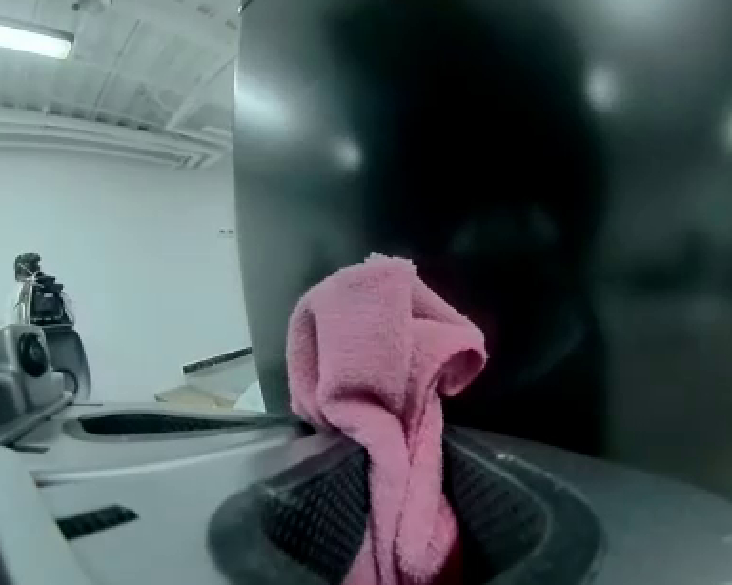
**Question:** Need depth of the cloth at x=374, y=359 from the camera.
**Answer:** 0.09 meters

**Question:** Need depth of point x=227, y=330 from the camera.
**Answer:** 3.35 meters

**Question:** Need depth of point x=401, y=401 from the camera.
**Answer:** 0.09 meters

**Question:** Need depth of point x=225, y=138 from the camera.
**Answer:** 2.65 meters

